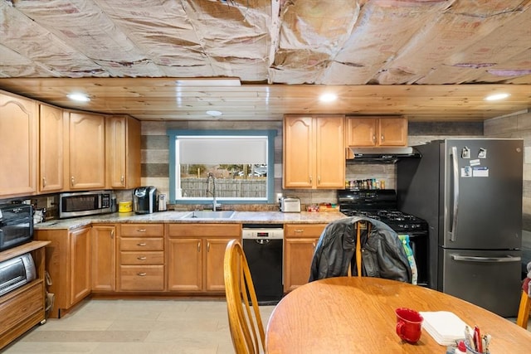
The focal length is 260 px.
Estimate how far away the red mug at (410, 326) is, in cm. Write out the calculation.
Edge pixels: (409, 308), (409, 343)
Actual span parallel to the image plane ≈ 13.7 cm
Span in the image = 343 - 308 = 35 px
Distance from the camera = focal length × actual span / span in the image = 260 × 13.7 / 35 = 101.8 cm
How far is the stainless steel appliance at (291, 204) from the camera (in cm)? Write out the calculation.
Edge pixels: (280, 204), (300, 204)
Actual span parallel to the image plane ≈ 26.2 cm
Span in the image = 300 - 280 = 20 px
Distance from the camera = focal length × actual span / span in the image = 260 × 26.2 / 20 = 340.6 cm
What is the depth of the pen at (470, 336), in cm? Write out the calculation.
Edge pixels: (468, 325), (470, 348)
Actual span parallel to the image plane ≈ 8.1 cm
Span in the image = √((470 - 468)² + (348 - 325)²) = 23 px
Distance from the camera = focal length × actual span / span in the image = 260 × 8.1 / 23 = 91.6 cm
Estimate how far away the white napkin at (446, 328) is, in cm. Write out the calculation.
Edge pixels: (422, 325), (467, 325)
Actual span parallel to the image plane ≈ 18.6 cm
Span in the image = 467 - 422 = 45 px
Distance from the camera = focal length × actual span / span in the image = 260 × 18.6 / 45 = 107.5 cm
